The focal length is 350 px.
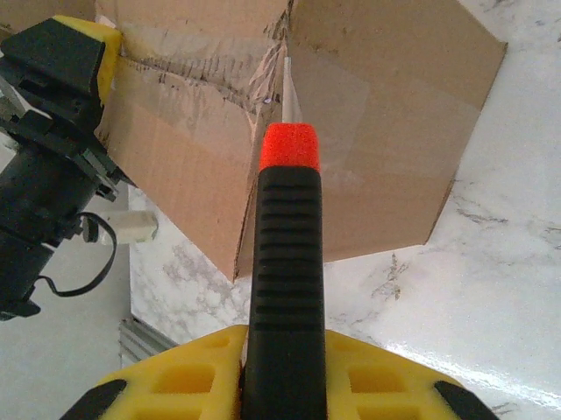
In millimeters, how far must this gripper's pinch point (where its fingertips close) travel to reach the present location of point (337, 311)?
221

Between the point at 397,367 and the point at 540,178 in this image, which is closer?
the point at 397,367

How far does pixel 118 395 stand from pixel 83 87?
0.200m

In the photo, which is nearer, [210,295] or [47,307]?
[210,295]

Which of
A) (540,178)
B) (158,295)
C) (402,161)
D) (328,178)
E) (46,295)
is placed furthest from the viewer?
(46,295)

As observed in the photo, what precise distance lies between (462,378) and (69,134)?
0.303m

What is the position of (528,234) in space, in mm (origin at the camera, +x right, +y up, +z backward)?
(143, -12, -197)

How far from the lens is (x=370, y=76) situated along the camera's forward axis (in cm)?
13.0

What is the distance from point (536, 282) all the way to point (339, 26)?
18.2 cm

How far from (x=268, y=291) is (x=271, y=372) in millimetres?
14

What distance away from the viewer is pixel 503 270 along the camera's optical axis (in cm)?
20.7

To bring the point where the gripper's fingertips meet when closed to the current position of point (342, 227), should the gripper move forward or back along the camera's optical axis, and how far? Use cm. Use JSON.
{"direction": "forward", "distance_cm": 6.8}

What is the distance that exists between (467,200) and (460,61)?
0.298 feet

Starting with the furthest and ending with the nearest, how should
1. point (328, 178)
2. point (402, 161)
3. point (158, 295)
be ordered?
point (158, 295), point (402, 161), point (328, 178)

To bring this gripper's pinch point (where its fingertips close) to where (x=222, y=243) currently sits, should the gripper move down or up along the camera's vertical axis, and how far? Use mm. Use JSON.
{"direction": "up", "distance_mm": 24}

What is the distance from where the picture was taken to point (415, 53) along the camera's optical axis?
14.1cm

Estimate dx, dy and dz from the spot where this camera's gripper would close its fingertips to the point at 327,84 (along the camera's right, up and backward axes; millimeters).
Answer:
(15, 80, -24)

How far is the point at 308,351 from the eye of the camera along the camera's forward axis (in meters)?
0.062

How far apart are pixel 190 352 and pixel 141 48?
178mm

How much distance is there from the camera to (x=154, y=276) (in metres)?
0.600

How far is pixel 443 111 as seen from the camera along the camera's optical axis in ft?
0.582

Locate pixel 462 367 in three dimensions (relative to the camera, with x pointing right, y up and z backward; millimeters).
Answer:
(120, -102, -226)

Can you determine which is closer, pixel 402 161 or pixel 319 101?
pixel 319 101

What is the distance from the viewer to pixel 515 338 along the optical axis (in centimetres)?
20.3

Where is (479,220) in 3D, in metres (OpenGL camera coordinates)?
(0.126, -0.005, -0.216)

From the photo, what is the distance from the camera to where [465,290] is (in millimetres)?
223

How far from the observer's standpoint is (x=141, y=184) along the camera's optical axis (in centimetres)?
19.2
